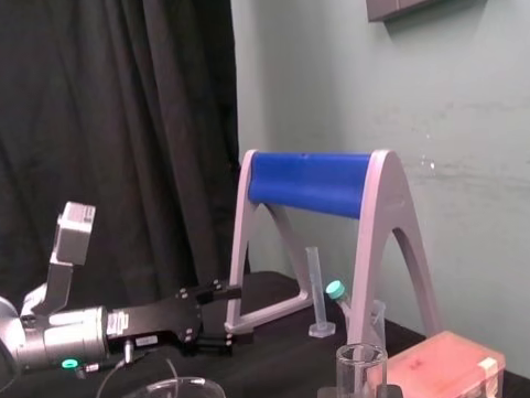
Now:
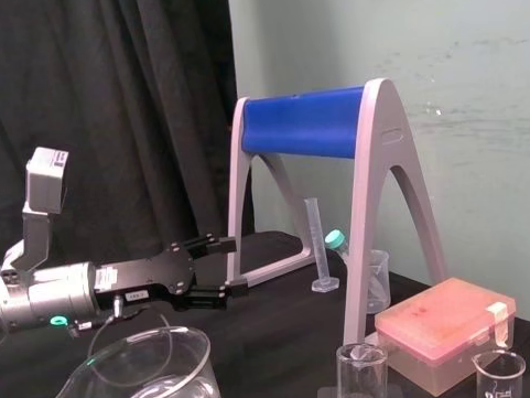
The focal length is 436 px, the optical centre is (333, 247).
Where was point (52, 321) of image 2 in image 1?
[63, 364]
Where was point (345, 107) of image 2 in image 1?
[351, 171]
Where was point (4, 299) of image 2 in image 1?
[21, 342]
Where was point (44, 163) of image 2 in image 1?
[74, 219]
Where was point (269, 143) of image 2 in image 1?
[276, 196]
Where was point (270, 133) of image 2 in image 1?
[277, 186]
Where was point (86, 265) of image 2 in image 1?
[100, 309]
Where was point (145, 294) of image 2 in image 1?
[155, 340]
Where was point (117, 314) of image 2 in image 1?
[128, 359]
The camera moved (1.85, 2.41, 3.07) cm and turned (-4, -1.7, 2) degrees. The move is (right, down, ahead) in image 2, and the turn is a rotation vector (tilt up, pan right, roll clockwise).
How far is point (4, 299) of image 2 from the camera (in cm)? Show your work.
In image 1: (21, 342)
Lens distortion: small
With the camera's turn undone = (21, 342) rotated by (4, 1.7, -2) degrees = (47, 319)
Shift in x = 47 − 4 = 43 px
Pixels from centre = 47 − 333 = -286 px
Depth = (focal length × move right − pixels from centre × move ahead) / shift = (436 × 1.85 − (-286) × 3.07) / 43 = (806.6 − (-878.02)) / 43 = 1684.62 / 43 = 39.2 cm
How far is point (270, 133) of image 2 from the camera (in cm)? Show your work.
In image 1: (277, 186)
Lens distortion: small
With the camera's turn undone = (277, 186) rotated by (4, 1.7, -2) degrees = (287, 157)
Shift in y = 157 − 133 = 24 px
Pixels from centre = 157 − 247 = -90 px
Depth = (focal length × move down − pixels from centre × move ahead) / shift = (436 × 2.41 − (-90) × 3.07) / 24 = (1050.76 − (-276.3)) / 24 = 1327.06 / 24 = 55.3 cm
